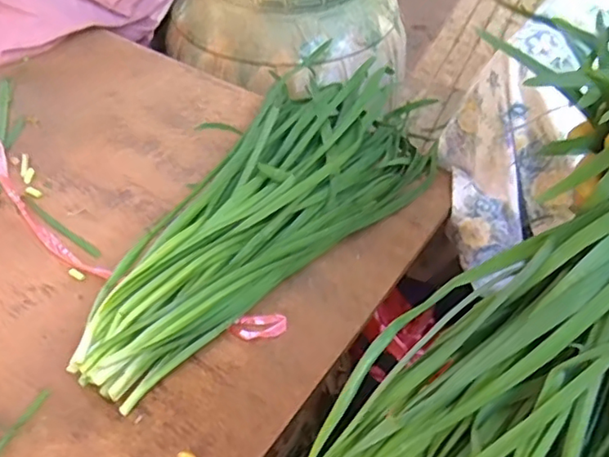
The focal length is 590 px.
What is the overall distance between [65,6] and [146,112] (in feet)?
0.719

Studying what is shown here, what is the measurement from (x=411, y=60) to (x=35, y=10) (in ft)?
3.228

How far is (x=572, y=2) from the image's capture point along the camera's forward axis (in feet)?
1.612

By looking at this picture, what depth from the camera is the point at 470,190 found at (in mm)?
538

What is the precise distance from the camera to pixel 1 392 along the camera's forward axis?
1.366 ft

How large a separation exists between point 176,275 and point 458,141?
29.6 cm

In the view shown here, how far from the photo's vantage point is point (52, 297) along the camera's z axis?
18.82 inches

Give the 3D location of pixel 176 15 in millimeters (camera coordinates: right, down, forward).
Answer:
(-185, -307, 856)

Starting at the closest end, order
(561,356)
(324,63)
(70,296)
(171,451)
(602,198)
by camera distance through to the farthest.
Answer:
(561,356)
(602,198)
(171,451)
(70,296)
(324,63)

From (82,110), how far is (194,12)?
26.2 centimetres

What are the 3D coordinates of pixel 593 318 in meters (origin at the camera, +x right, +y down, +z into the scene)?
(0.130, 0.040, 0.265)

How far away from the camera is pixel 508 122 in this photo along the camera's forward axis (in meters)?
0.490

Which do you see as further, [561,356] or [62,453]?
[62,453]

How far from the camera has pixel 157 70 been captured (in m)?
0.706

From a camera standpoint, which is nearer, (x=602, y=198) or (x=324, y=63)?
(x=602, y=198)

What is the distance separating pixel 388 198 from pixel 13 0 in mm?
525

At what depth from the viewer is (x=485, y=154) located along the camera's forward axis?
52.3 centimetres

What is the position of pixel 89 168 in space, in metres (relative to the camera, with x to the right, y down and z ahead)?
(-0.215, -0.060, 0.588)

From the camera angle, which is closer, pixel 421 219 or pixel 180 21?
pixel 421 219

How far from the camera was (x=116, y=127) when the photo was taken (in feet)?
2.078

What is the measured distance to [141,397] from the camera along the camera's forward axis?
0.416 metres

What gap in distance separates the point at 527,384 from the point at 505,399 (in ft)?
0.040

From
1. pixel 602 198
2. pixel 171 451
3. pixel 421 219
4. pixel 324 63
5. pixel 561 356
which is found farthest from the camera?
pixel 324 63
